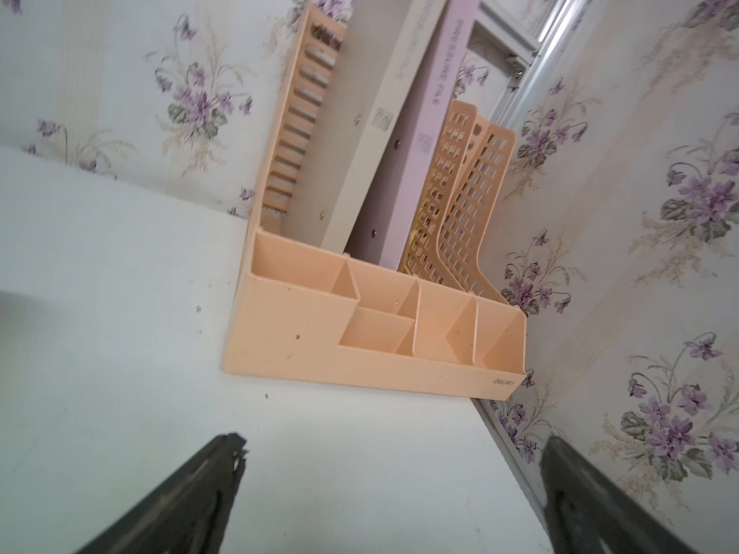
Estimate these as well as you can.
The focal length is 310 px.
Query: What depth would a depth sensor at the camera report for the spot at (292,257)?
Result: Depth: 27.6 cm.
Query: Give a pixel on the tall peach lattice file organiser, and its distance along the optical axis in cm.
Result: (367,336), 30.2 cm
